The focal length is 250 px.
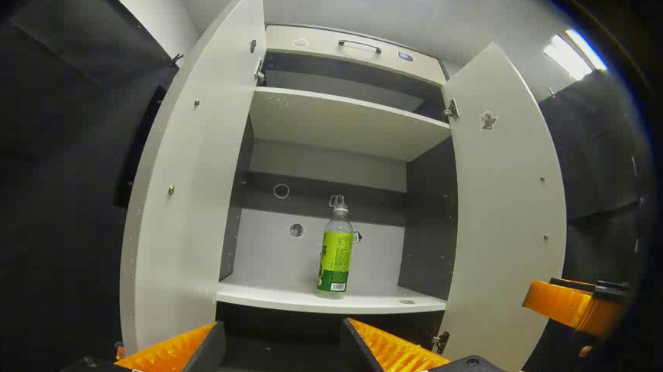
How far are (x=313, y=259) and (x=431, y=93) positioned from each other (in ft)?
2.101

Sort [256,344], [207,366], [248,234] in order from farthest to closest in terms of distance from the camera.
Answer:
[248,234] → [256,344] → [207,366]

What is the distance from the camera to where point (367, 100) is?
713 millimetres

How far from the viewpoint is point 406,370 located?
2.96 inches

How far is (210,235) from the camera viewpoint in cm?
28.1

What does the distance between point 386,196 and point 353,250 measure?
0.210 metres

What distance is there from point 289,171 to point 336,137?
6.71 inches

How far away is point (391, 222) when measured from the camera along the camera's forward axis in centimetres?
74.0

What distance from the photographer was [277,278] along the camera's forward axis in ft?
2.069

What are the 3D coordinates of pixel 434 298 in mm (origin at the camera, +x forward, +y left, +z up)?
(492, -255, -285)

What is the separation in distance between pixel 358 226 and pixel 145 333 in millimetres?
643

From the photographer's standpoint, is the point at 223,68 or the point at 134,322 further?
the point at 223,68

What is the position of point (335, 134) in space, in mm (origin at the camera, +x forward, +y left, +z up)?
(656, -13, 157)

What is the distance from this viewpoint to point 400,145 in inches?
26.79

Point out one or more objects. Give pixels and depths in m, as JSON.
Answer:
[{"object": "green label", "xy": [336, 248], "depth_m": 0.464}, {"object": "handle", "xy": [360, 46], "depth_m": 0.571}, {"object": "white cabinet", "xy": [331, 297], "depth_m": 0.448}]

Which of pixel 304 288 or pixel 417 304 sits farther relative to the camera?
pixel 304 288

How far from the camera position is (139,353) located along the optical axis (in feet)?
0.211

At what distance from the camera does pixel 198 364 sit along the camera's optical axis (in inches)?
2.96
